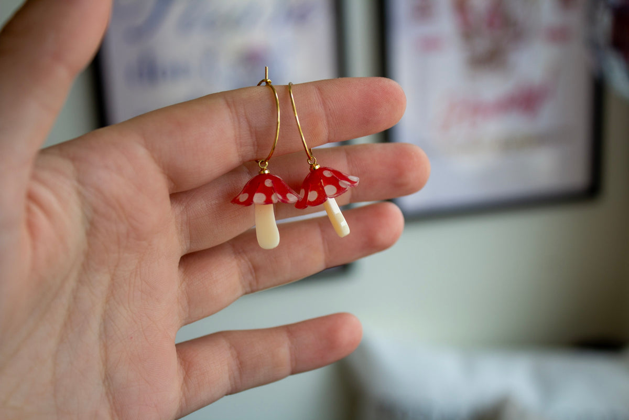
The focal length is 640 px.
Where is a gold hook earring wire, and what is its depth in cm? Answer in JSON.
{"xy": [274, 143], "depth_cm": 17.2}
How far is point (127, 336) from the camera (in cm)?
16.7
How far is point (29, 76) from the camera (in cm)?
13.0
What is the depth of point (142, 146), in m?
0.157
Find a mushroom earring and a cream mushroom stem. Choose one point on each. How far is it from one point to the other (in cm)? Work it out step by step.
Mushroom earring: at (267, 190), depth ≈ 16.9 cm
Cream mushroom stem: at (266, 227), depth ≈ 17.5 cm
Gap in the image plane ≈ 1.0 cm
Depth gap = 17.5 − 16.9 = 0.6 cm
Straight-line distance = √(gap in the image plane² + depth gap²) = √(1.0² + 0.6²) = 1.2 cm
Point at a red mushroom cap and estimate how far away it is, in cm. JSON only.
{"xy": [265, 191], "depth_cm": 16.9}
